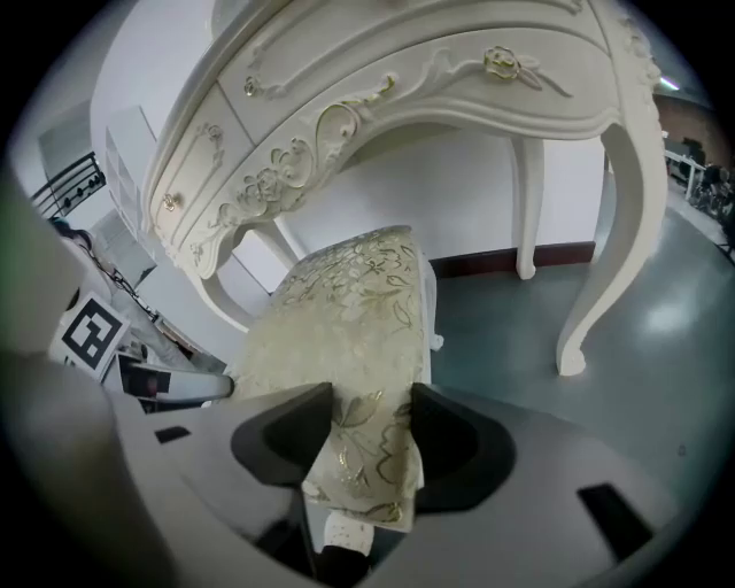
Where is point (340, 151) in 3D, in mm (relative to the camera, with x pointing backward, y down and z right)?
(-137, -144, -27)

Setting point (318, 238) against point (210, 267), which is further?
point (318, 238)

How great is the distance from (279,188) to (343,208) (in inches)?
19.61

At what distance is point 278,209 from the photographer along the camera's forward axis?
0.640 feet

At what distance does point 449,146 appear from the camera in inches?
14.86

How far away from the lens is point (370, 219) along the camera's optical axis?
63.7cm

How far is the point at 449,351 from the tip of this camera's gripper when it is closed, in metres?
0.49

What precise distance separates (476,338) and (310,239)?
0.79m

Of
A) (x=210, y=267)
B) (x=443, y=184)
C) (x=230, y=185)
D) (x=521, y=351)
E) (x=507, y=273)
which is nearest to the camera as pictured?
(x=230, y=185)

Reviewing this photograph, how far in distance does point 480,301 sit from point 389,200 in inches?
19.23

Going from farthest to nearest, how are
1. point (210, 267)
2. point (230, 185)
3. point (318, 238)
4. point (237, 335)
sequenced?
point (237, 335) > point (318, 238) > point (210, 267) > point (230, 185)

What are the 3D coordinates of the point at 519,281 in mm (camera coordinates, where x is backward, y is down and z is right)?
(-528, -63, 570)

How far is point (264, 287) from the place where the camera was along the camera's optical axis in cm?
123.5

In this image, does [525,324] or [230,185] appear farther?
[525,324]

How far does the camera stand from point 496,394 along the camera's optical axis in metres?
0.36

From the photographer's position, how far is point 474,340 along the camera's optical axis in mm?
487

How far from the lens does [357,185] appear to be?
54.4 centimetres

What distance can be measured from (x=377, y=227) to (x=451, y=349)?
52.0 cm

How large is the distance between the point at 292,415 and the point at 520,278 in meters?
0.79

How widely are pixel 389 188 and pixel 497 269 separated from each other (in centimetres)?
52.5

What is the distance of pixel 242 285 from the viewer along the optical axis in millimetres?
1105

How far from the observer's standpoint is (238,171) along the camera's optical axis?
0.540 ft

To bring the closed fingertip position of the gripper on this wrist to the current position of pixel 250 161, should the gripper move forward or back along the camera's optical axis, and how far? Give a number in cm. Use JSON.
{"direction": "forward", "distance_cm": 4.8}

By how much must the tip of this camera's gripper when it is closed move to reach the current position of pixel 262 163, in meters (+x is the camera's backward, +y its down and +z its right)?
(-0.049, -0.214, -0.120)

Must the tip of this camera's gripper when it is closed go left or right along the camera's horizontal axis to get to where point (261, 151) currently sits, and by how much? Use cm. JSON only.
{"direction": "left", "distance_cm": 11.8}

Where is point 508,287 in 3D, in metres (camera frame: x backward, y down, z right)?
(-0.540, -0.040, 0.519)

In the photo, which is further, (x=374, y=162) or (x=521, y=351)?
(x=374, y=162)
